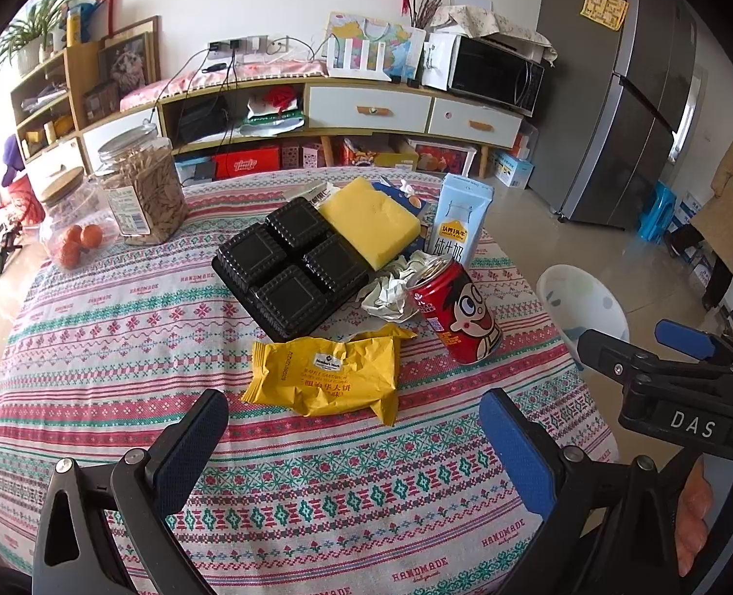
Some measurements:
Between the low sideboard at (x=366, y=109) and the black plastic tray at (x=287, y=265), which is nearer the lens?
the black plastic tray
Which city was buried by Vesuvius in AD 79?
Pompeii was buried when Vesuvius erupted in AD 79.
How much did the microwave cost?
I can't tell the microwave's price from the photo.
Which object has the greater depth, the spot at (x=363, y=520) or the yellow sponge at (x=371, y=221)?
the yellow sponge at (x=371, y=221)
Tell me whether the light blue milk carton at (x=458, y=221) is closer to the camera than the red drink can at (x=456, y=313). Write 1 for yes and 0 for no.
0
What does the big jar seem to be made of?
It seems to be made of clear glass or plastic.
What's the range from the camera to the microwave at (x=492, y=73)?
95.4cm
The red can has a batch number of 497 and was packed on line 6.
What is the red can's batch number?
497
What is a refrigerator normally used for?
Keeping food cold
